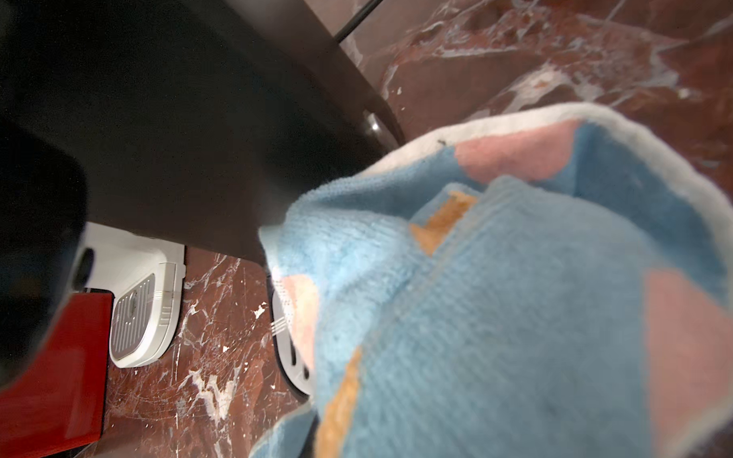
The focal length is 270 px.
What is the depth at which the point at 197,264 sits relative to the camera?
29.3 centimetres

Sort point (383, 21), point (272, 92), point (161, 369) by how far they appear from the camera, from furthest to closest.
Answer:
point (161, 369) → point (383, 21) → point (272, 92)

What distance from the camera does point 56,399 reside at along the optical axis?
311 millimetres

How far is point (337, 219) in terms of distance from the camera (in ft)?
0.246

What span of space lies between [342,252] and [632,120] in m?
0.147

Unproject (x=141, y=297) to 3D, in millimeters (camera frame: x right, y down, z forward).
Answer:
(-249, 71, 293)

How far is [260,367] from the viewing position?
20.9 centimetres

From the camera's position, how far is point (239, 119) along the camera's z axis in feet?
0.284

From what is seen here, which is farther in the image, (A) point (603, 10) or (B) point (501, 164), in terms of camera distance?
(A) point (603, 10)

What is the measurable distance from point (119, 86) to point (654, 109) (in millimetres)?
198

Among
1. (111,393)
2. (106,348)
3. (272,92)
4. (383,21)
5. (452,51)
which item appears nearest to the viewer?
(272,92)

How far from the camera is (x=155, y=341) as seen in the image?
26.9 centimetres

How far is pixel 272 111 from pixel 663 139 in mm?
160

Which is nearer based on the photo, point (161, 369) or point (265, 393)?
point (265, 393)

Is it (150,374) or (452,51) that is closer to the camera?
(452,51)

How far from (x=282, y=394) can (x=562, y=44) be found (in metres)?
0.265

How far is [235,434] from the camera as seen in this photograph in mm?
206

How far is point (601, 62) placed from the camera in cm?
13.7

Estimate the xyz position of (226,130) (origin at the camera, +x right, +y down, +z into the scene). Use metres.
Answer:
(-0.046, -0.030, 0.088)

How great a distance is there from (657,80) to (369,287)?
161 mm

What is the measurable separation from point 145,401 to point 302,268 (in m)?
0.342

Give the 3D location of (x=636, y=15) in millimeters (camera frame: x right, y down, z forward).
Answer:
(130, -96, 133)

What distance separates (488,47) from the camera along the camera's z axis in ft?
0.559
